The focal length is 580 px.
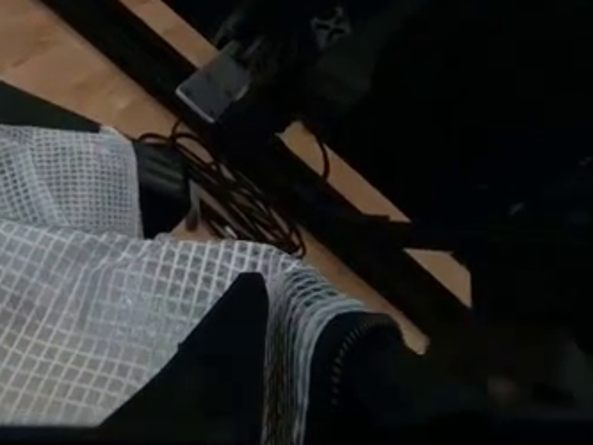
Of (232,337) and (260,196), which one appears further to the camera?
(260,196)

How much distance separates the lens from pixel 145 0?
672 millimetres

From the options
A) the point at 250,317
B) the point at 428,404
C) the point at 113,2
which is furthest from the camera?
the point at 113,2

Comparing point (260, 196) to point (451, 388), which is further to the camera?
point (260, 196)

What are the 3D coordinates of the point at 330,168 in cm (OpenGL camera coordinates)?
(3.9, 6.6, -71.1)

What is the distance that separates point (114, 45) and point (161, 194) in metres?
0.288

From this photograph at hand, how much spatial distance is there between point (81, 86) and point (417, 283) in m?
0.411

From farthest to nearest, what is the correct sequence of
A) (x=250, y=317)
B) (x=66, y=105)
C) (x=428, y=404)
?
(x=66, y=105), (x=250, y=317), (x=428, y=404)

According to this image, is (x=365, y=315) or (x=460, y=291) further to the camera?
(x=460, y=291)

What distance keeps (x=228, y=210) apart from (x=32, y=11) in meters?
0.276

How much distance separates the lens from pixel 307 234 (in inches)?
24.04

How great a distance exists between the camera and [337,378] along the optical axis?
2.74 inches

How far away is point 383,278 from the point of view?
62.9 centimetres

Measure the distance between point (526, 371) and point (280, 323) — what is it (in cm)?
14.2

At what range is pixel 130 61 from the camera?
1.841 ft

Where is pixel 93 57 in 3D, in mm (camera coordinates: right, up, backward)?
(-202, 164, -545)

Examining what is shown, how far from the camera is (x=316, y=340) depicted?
0.077 meters

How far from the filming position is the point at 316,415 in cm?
7.8

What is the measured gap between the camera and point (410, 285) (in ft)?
2.130

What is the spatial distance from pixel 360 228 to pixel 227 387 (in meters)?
0.553

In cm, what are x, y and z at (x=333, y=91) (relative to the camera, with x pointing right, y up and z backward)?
(3.2, 11.9, -52.9)

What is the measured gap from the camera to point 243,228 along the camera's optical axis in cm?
54.1

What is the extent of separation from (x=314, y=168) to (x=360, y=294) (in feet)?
0.527
